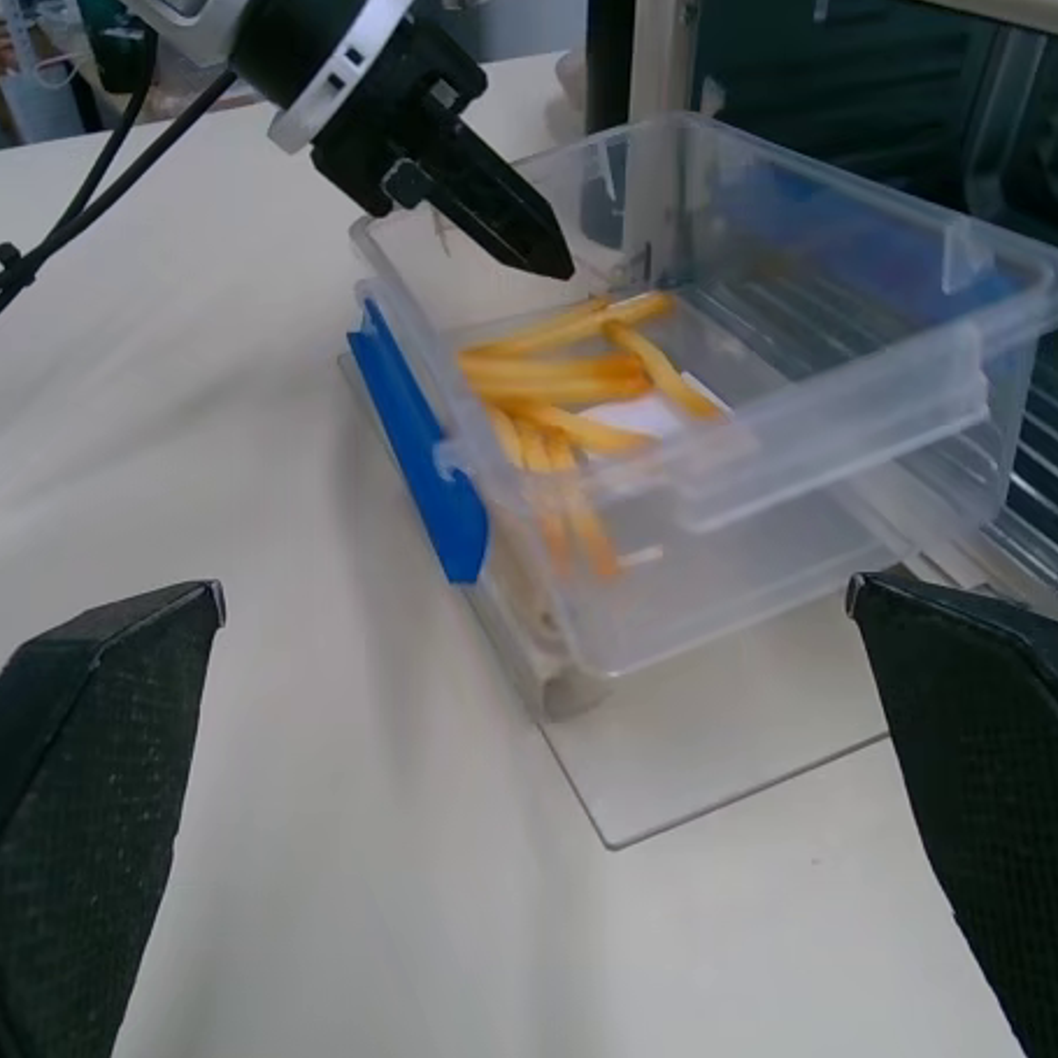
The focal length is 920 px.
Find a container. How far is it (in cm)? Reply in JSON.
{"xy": [784, 491], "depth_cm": 21.7}
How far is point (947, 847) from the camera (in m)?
0.082
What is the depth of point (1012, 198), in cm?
44.2
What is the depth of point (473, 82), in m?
0.302
